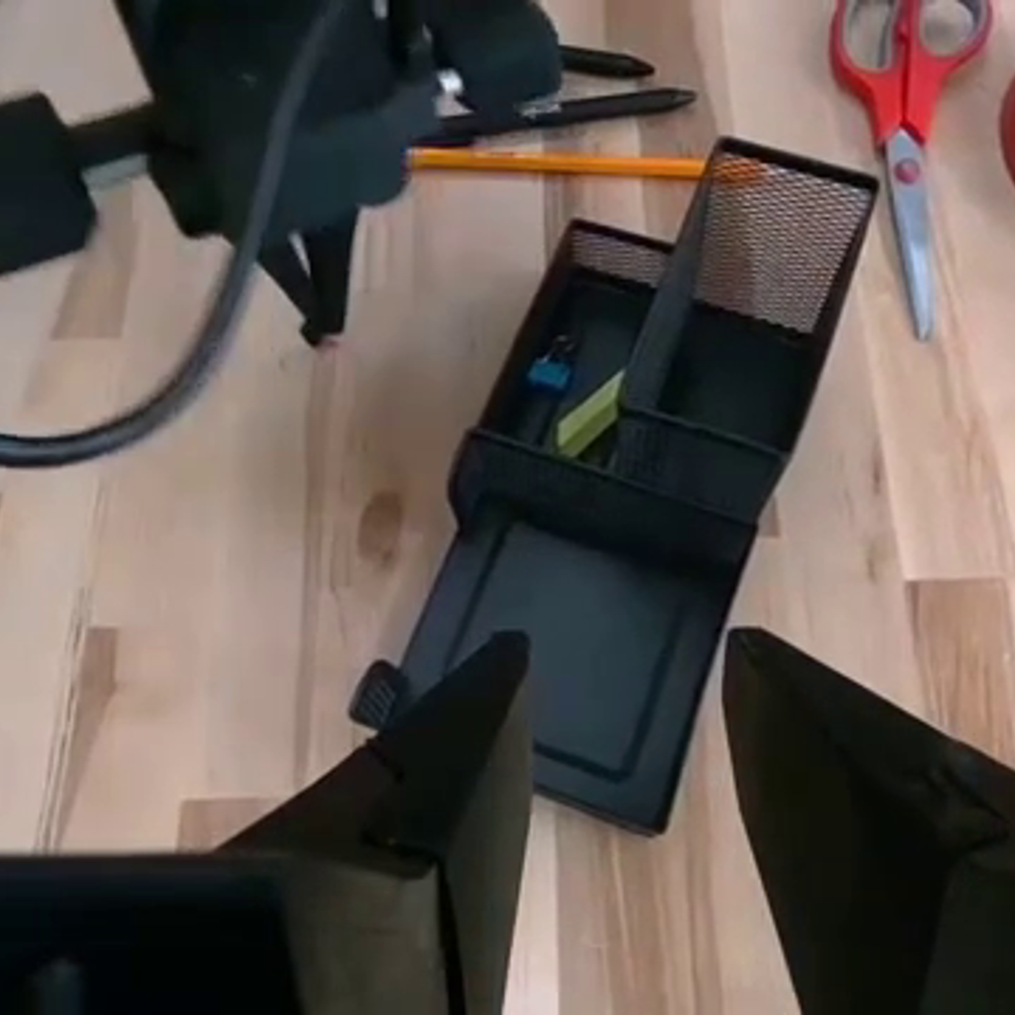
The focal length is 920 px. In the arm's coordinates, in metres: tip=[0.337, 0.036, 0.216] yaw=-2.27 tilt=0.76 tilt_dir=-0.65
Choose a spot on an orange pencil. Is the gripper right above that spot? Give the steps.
Orange pencil: pixel (537, 164)
Going straight down, the gripper lands at: (617, 814)
Error right in the image: about -0.029 m
Error up in the image: about 0.276 m
Image right, in the arm's axes = (cos(yaw), sin(yaw)) = (cos(-2.27), sin(-2.27)) = (-0.644, -0.765)
Image up, in the arm's axes = (-sin(yaw), cos(yaw)) = (0.765, -0.644)
Move = error right * image right + error up * image up = -0.029 * (-0.644, -0.765) + 0.276 * (0.765, -0.644) = (0.230, -0.156) m
Goal = tip + move = (0.337, 0.036) + (0.230, -0.156) = (0.567, -0.120) m
Length of the move = sqrt(0.230^2 + (-0.156)^2) = 0.278 m
Lined up (within 0.02 m)? 0.278 >= 0.02, so no
